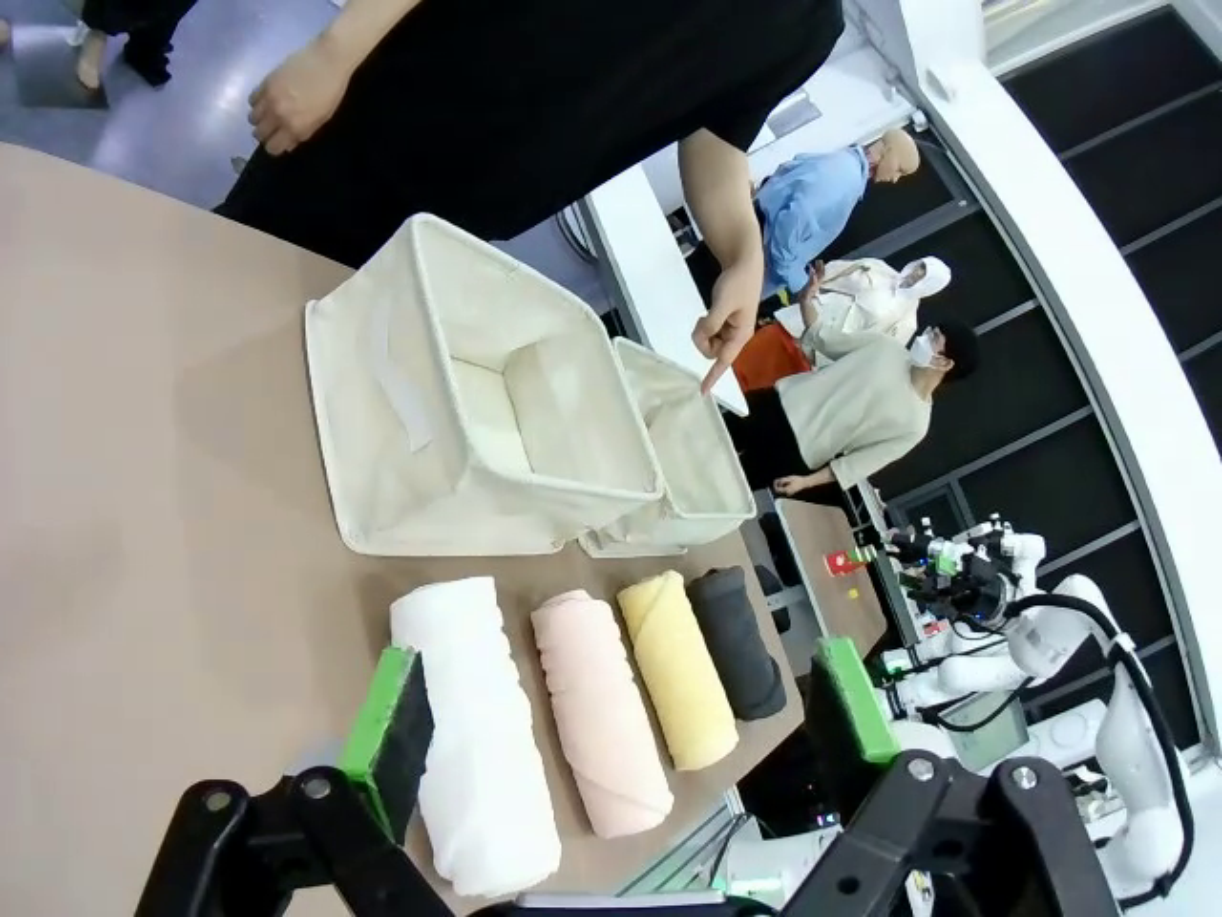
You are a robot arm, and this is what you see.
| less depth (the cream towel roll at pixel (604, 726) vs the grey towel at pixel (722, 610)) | the cream towel roll |
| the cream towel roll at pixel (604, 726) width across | 7.4 centimetres |
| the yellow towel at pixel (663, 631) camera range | 71.1 centimetres |
